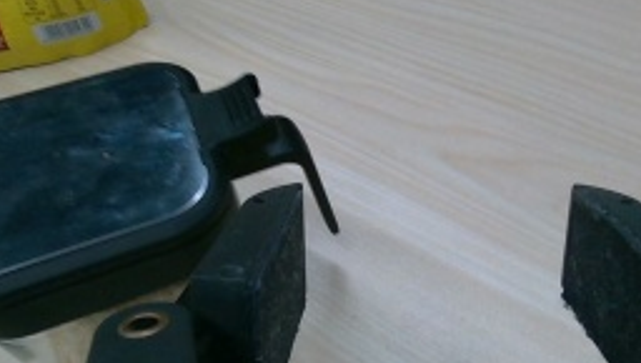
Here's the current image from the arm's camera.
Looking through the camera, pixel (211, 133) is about 6.2 in away.
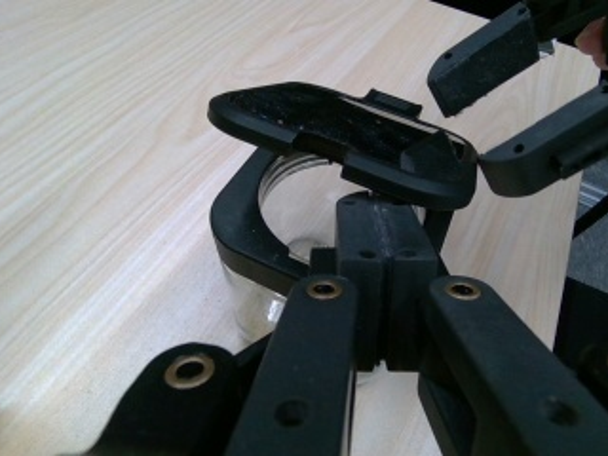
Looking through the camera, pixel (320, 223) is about 9.4 in away.
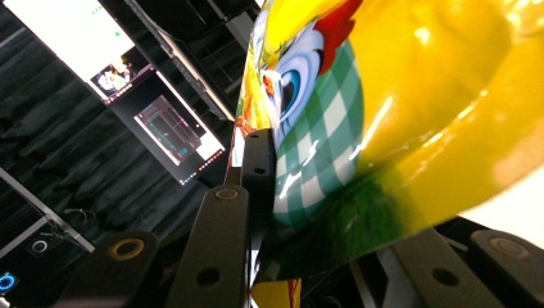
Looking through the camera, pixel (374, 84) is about 2.3 in away.
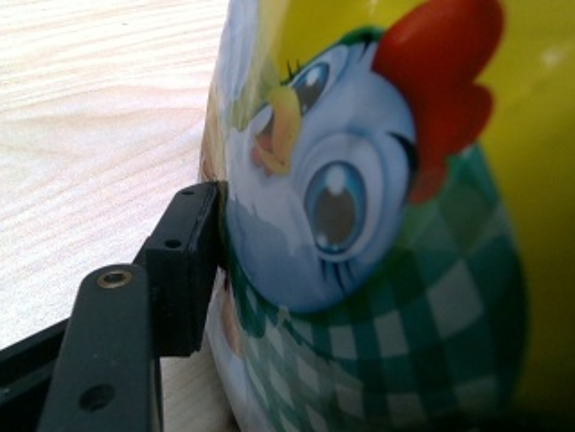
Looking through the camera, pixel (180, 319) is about 3.0 in away.
